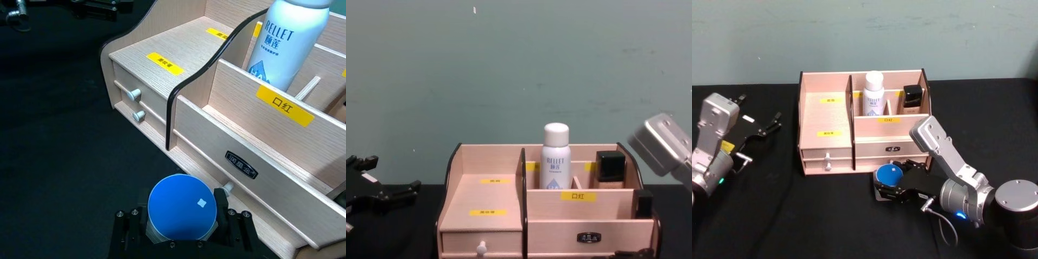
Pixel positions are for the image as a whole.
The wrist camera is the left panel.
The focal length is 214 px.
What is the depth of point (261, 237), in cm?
19.8
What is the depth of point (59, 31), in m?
0.440
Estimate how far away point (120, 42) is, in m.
0.246
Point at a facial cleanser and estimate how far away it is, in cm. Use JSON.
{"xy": [289, 43], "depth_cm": 16.0}
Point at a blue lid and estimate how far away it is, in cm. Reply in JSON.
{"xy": [181, 206], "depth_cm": 16.3}
